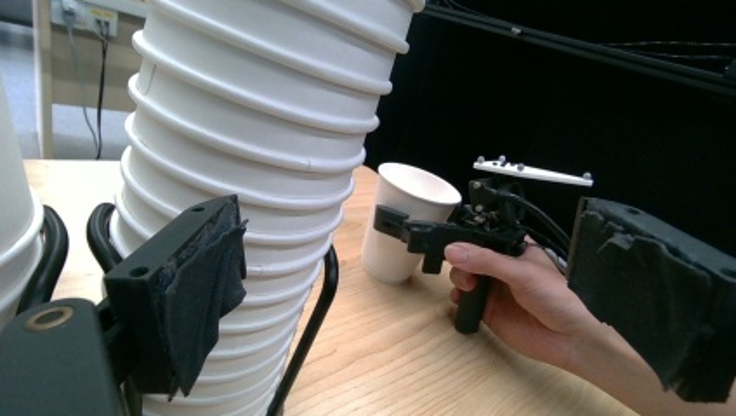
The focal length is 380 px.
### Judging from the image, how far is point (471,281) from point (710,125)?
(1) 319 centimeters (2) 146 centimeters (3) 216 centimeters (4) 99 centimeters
(4)

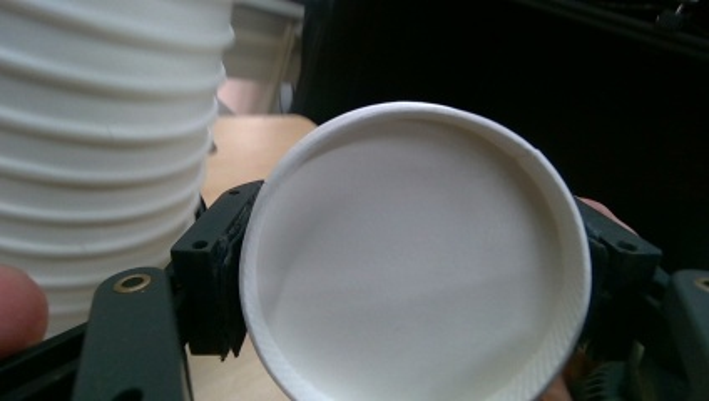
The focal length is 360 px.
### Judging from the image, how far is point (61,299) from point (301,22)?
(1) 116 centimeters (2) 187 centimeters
(2)

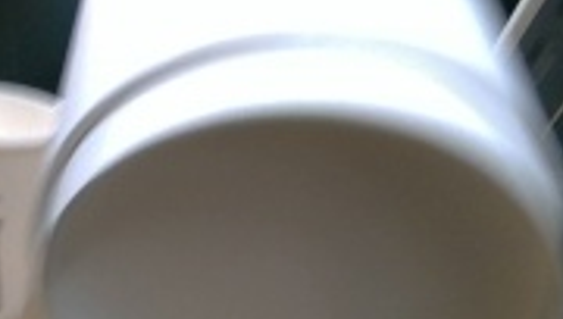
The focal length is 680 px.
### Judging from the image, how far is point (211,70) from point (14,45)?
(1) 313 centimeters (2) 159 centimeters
(2)

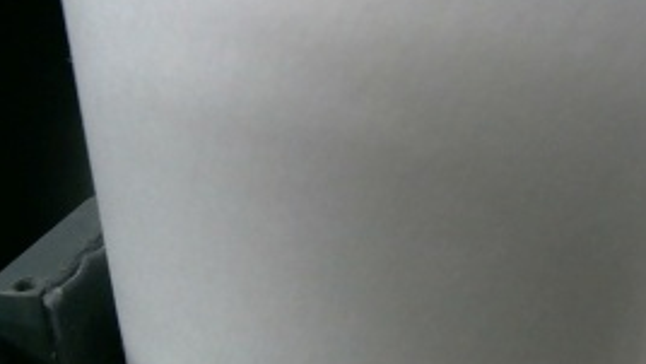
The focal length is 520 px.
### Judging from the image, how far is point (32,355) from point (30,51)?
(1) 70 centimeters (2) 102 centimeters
(2)

